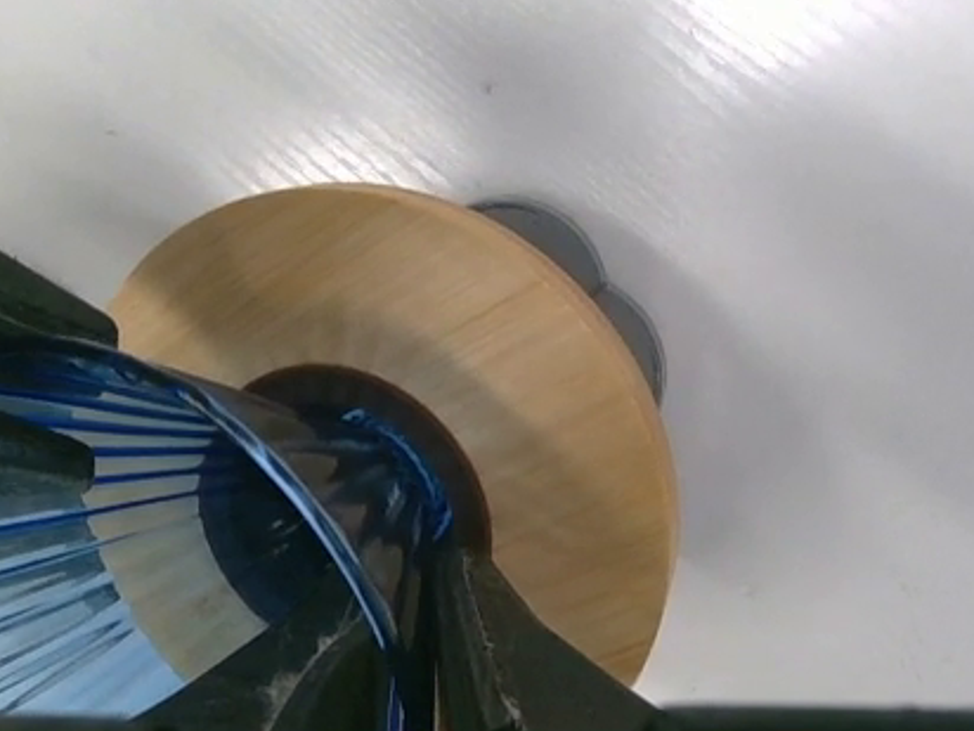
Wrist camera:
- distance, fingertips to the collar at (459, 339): 0.036 m
